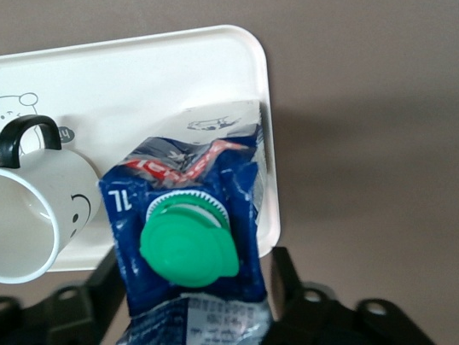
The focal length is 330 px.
A person facing the same way as the camera: which side of the cup is the green cap at <186, 242> on for them, right or left?
Right
If the cup were shoved straight away from the green cap at <186, 242>, which way would it slide in the camera's view, right or left?
Left
If I poke the tray at <107, 92> on its right side, will it slide toward the centre of the photo?
No
If someone wrongly assumed the green cap at <186, 242> and the cup were equally far from the camera, would they overestimate or underestimate how big the cup is compared with the green cap at <186, 242>?
Underestimate
